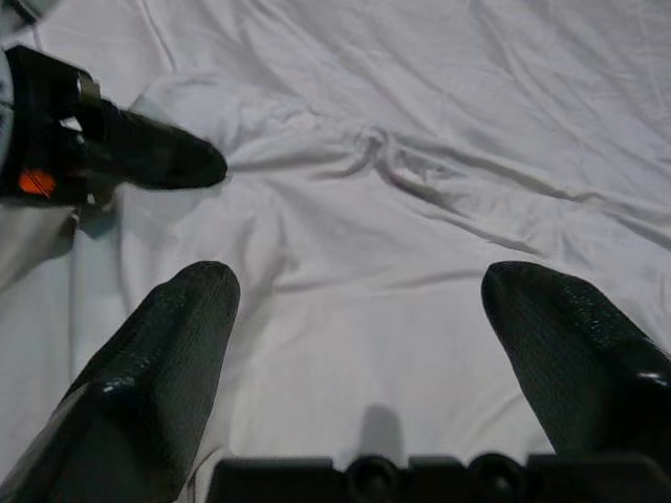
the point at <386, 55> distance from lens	0.376 m.
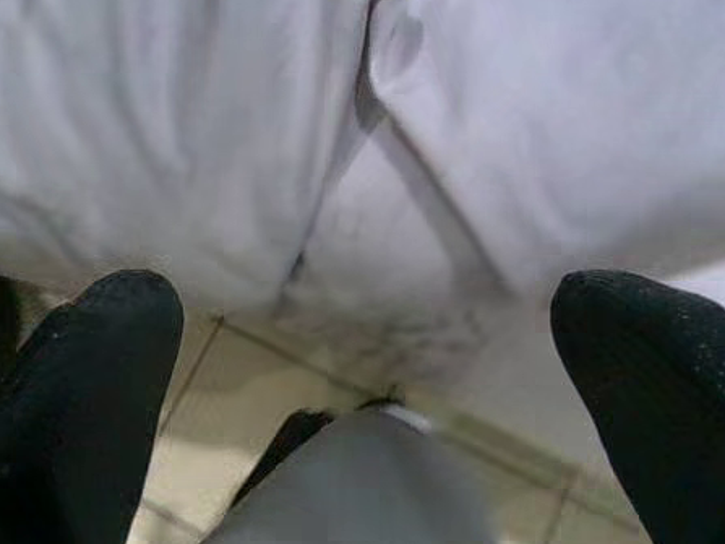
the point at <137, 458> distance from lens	0.084 m.
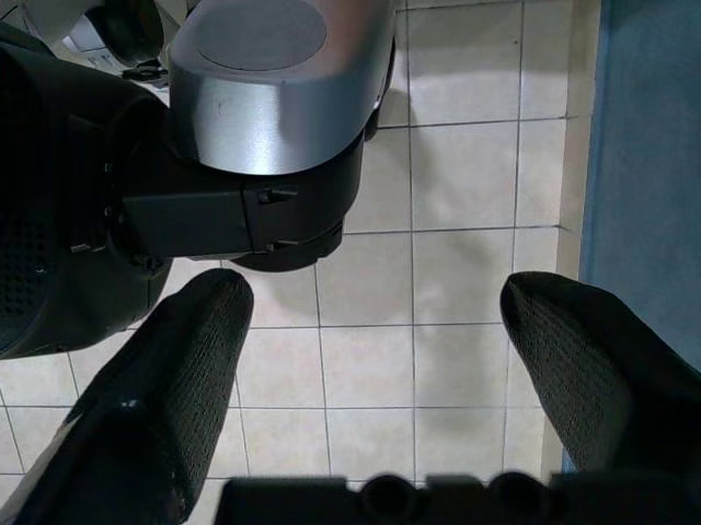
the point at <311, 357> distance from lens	0.928 m.
